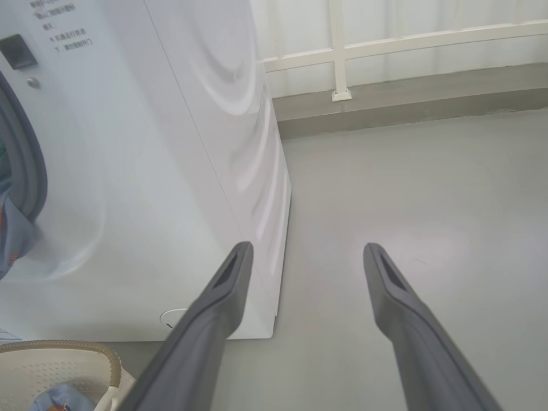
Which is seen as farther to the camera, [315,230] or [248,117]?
[315,230]

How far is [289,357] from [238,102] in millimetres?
402

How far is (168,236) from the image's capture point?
1.004 feet

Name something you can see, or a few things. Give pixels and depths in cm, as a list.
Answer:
- washing machine (163, 171): 25.3 cm

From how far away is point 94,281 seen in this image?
0.378m

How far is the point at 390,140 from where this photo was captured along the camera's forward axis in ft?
2.977

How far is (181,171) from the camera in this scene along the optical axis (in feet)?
0.831

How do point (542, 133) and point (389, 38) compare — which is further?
point (389, 38)

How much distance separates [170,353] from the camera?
63mm

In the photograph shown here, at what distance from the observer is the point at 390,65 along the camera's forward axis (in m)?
1.073

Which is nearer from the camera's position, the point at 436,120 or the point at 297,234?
the point at 297,234

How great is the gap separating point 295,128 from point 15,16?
0.883 metres

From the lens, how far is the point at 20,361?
427 mm

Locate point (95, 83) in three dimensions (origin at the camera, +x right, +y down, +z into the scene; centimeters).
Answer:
(-12.5, -8.5, 21.3)

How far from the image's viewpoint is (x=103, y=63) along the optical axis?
204 millimetres

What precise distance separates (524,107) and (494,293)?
79.2cm

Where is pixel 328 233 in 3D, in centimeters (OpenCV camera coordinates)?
(12.7, 6.4, 64.2)

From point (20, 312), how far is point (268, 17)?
1.032 meters
